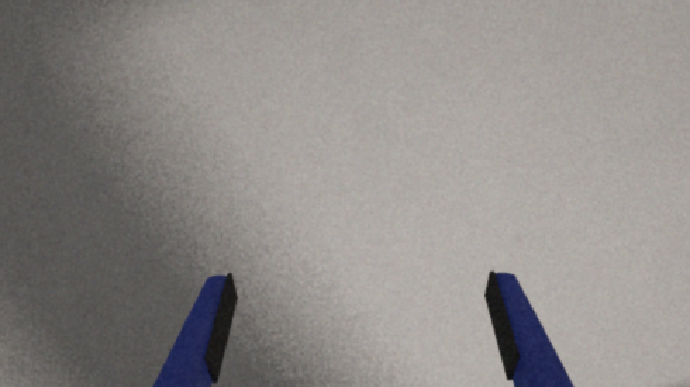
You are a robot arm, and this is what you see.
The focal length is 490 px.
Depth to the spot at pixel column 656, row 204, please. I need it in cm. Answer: The depth is 34.1 cm.
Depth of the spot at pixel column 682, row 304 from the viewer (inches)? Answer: Depth: 13.6 in.
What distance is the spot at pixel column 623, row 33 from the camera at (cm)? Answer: 33.1 cm or so.
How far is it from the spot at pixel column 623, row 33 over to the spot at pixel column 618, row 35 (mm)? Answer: About 3 mm, straight-line.
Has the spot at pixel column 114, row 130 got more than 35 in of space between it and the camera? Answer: No.
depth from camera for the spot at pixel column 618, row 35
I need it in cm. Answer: Estimated at 33.2 cm.
